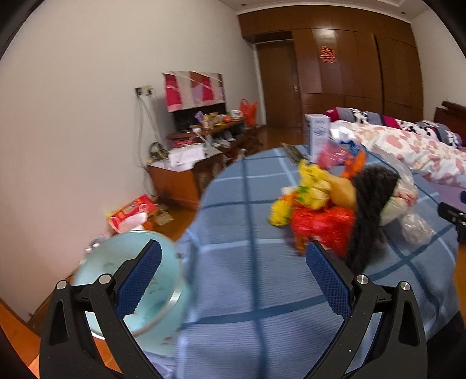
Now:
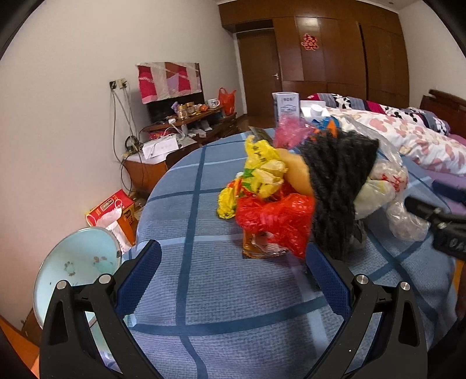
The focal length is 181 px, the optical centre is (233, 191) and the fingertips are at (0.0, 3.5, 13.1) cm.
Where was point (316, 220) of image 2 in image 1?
[357, 227]
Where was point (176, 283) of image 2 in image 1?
[246, 277]
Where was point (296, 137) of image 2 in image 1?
[333, 160]
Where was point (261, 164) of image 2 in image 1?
[314, 184]
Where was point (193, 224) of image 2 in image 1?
[250, 230]
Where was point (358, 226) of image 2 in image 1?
[380, 232]
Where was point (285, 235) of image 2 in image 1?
[331, 237]
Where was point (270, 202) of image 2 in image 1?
[320, 213]
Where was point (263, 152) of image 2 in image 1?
[315, 174]
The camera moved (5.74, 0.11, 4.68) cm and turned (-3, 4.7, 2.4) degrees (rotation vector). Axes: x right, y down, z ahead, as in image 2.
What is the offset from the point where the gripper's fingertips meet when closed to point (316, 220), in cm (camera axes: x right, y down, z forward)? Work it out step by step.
Match in image 1: (357, 227)
Lens distortion: too large to triangulate
Depth by eye ~ 11.6 cm
Right of the camera ~ 5.8 cm
Down from the camera ~ 2.0 cm
From the fingertips = (right, down, depth) - fingertips = (5.8, 2.0, 11.6) - (0.0, 3.5, 13.1) = (5.8, -1.5, -1.5) cm
If I closed now, would that point be between the fingertips? no
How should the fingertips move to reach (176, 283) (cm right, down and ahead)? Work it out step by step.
Match in image 1: (246, 277)
Lens distortion: too large to triangulate
Depth by eye ~ 14.5 cm
Right of the camera ~ -5.3 cm
Down from the camera ~ 8.5 cm
From the fingertips = (right, down, depth) - fingertips = (-5.3, 8.5, 14.5) - (0.0, 3.5, 13.1) = (-5.3, 5.0, 1.4) cm
If I closed now, would that point be between the fingertips? no
